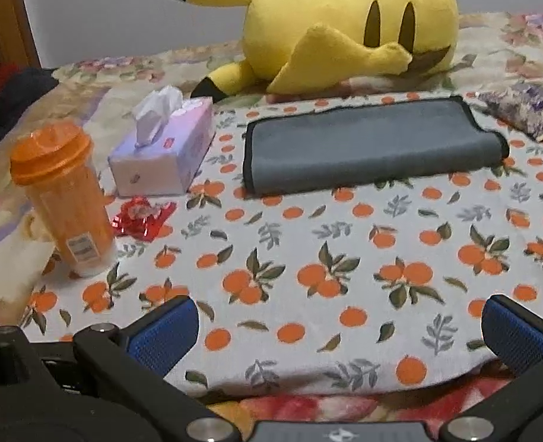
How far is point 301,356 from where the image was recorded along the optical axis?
303 millimetres

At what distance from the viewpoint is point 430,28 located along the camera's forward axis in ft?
2.138

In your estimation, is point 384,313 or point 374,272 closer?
point 384,313

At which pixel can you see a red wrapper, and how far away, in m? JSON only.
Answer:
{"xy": [139, 215], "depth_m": 0.459}

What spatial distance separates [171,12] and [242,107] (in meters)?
1.226

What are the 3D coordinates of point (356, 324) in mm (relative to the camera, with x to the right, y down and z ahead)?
(62, 78, 320)

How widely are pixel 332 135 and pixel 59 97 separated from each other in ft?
2.037

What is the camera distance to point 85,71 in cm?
94.7

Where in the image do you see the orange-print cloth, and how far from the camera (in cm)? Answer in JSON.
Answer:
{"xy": [339, 254], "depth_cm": 38.6}

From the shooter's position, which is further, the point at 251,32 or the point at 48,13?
the point at 48,13

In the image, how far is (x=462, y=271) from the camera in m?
0.343

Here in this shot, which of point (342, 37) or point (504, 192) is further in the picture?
point (342, 37)

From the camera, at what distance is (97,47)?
1773mm

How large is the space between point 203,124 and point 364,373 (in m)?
0.381

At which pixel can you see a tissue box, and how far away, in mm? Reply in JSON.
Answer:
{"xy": [163, 148], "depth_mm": 478}

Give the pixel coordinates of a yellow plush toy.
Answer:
[339,22]

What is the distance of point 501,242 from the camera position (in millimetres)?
362

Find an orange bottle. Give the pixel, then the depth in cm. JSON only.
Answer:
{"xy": [62, 195], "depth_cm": 35.4}

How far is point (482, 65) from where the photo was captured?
0.750m

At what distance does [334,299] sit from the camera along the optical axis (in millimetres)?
346

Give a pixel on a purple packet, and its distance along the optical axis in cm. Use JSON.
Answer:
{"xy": [528, 109], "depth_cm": 50.2}

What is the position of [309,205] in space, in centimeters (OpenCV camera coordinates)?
(3.9, -1.6, 45.0)

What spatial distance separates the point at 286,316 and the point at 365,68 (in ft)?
1.519
